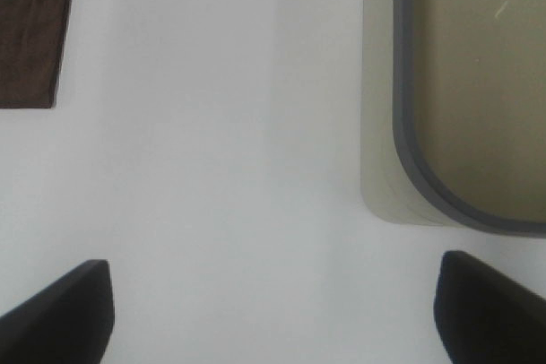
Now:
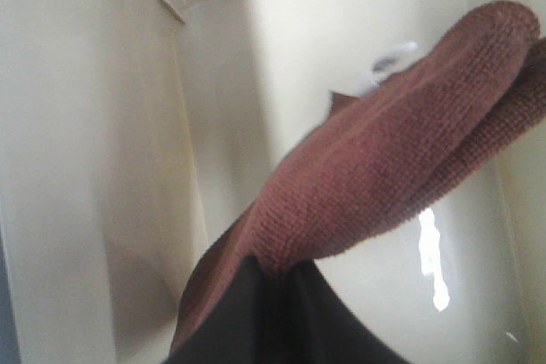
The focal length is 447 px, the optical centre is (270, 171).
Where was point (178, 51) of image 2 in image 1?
out of view
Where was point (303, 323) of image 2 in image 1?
on the gripper
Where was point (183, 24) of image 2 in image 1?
out of view
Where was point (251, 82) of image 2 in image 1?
out of view
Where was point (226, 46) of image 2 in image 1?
out of view
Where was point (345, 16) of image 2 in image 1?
out of view
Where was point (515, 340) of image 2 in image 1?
out of view
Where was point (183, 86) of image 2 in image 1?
out of view
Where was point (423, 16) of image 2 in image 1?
out of view
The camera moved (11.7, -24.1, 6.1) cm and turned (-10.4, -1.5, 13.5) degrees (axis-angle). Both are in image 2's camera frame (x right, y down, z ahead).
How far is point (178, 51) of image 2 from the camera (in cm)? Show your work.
Same point in image 1: out of view, so can't triangulate
Depth by eye ≈ 33.3 cm
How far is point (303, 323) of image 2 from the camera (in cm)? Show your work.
Same point in image 1: it moves with the camera, so can't triangulate
Depth by eye ≈ 8.8 cm
